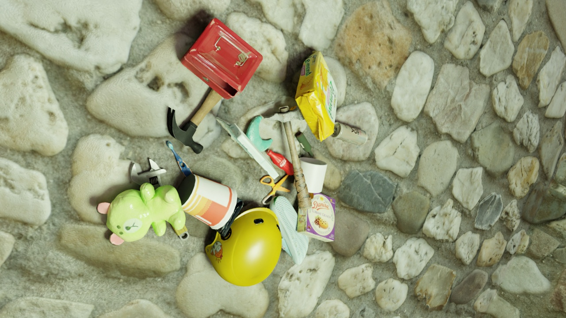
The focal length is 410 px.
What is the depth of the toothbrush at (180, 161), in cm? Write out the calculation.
Edges: (166, 140), (189, 175)
Real size parallel to the image plane ≈ 10.8 cm
Size in the image = √((189 - 166)² + (175 - 140)²) = 42 px
Distance = focal length × real size / size in the image = 410 × 10.8 / 42 = 105.4 cm
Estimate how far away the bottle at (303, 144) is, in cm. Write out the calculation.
Edges: (297, 132), (313, 157)
Real size parallel to the image plane ≈ 9.6 cm
Size in the image = √((313 - 297)² + (157 - 132)²) = 30 px
Distance = focal length × real size / size in the image = 410 × 9.6 / 30 = 131.2 cm
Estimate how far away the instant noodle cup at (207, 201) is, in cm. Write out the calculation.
Edges: (180, 183), (232, 215)
Real size parallel to the image plane ≈ 16.0 cm
Size in the image = √((232 - 180)² + (215 - 183)²) = 61 px
Distance = focal length × real size / size in the image = 410 × 16.0 / 61 = 107.5 cm
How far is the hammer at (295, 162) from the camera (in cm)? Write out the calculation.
Edges: (274, 113), (310, 207)
Real size parallel to the image plane ≈ 29.6 cm
Size in the image = √((310 - 274)² + (207 - 113)²) = 101 px
Distance = focal length × real size / size in the image = 410 × 29.6 / 101 = 120.2 cm
